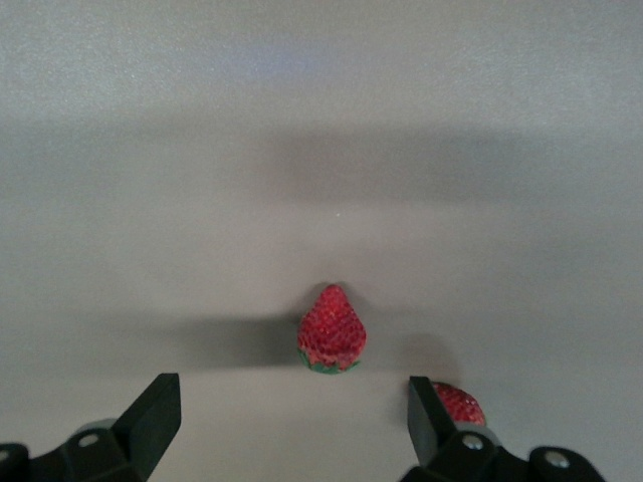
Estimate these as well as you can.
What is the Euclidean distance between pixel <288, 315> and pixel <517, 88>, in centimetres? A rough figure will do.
14 centimeters.
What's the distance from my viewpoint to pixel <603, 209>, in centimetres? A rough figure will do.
18 centimeters.
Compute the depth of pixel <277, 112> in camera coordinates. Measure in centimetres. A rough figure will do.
16 centimeters.
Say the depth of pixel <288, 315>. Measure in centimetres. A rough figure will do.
19 centimeters.
